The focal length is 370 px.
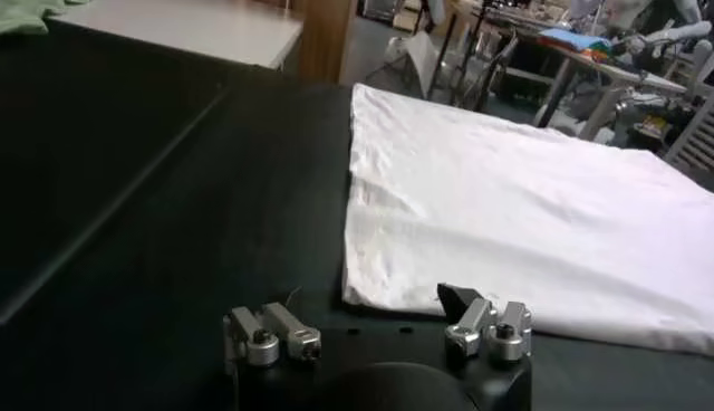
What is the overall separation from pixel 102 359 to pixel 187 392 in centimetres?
5.2

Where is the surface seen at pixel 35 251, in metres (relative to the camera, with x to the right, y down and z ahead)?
(-0.215, 0.030, 0.242)

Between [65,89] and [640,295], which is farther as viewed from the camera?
[65,89]

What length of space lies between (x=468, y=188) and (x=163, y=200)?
31.8 cm

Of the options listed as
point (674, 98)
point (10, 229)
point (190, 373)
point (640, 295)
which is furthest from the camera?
point (674, 98)

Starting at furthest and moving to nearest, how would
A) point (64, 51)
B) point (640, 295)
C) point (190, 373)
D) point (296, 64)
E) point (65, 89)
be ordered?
point (296, 64) > point (64, 51) > point (65, 89) > point (640, 295) > point (190, 373)

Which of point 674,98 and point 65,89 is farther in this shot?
point 674,98

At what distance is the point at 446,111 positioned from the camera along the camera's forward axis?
0.605 m

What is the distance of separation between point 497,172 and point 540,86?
3930 mm

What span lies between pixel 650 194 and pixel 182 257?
61.0 centimetres

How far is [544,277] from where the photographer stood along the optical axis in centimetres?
33.1

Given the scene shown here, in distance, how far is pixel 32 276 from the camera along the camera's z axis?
0.228 m

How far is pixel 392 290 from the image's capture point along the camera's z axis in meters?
0.280

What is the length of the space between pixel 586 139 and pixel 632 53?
104.9cm

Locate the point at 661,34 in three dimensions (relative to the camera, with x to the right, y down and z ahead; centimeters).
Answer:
(186.5, -105.7, 223.1)

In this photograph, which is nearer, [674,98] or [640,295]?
[640,295]

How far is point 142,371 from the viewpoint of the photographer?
0.199 metres

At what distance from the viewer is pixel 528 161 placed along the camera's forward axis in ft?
1.713

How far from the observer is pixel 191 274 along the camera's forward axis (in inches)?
10.06

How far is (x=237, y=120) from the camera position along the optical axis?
1.465 feet

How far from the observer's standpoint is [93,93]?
0.424 metres

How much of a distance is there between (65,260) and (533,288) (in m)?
0.358

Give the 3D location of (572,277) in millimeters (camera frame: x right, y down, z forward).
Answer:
(201, 66, 339)
